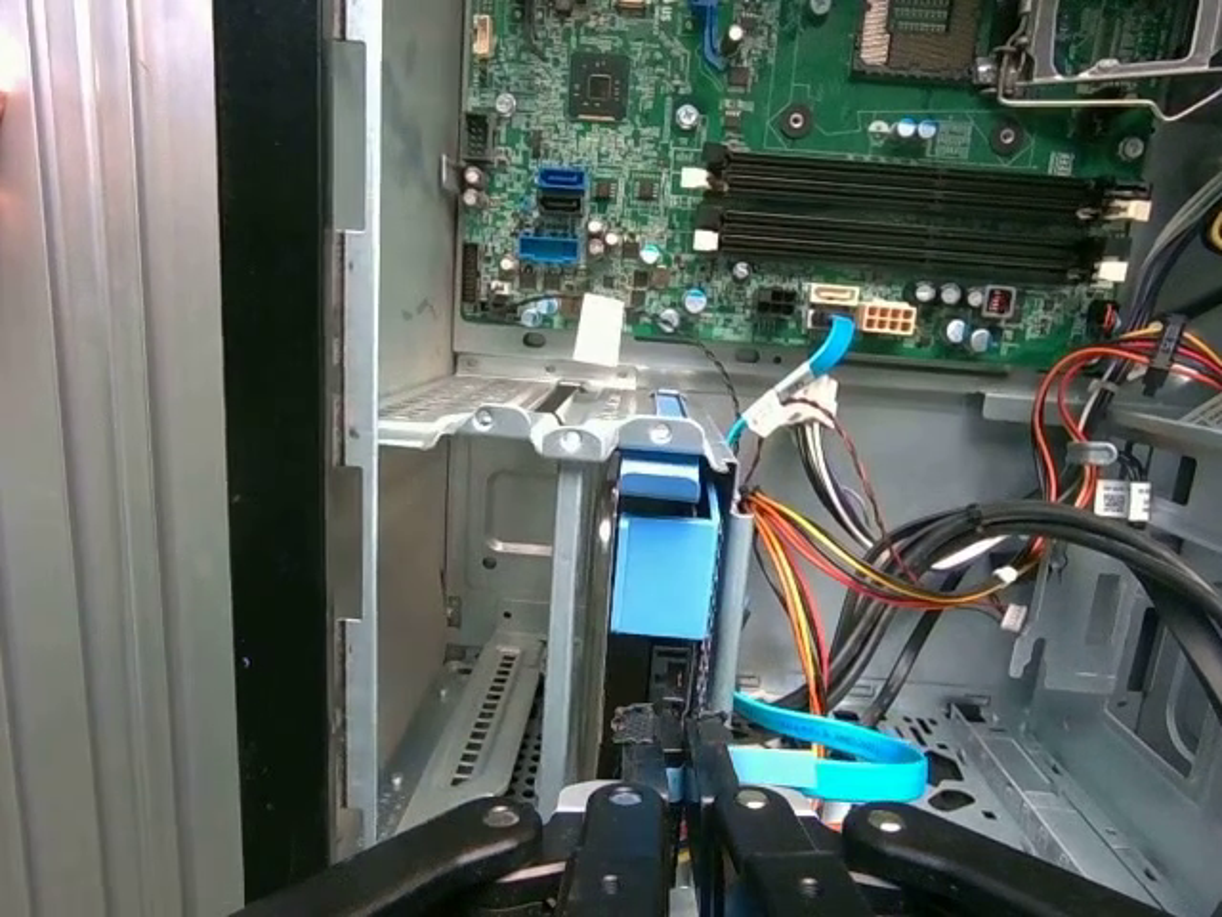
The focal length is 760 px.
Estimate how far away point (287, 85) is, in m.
0.128
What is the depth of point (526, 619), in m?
0.330
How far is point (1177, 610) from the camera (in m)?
0.211
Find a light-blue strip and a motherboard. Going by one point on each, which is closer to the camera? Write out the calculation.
Light-blue strip: at (892, 768), depth ≈ 17.4 cm
Motherboard: at (749, 170), depth ≈ 27.1 cm
Comparison: 17.4 < 27.1
Closer: light-blue strip
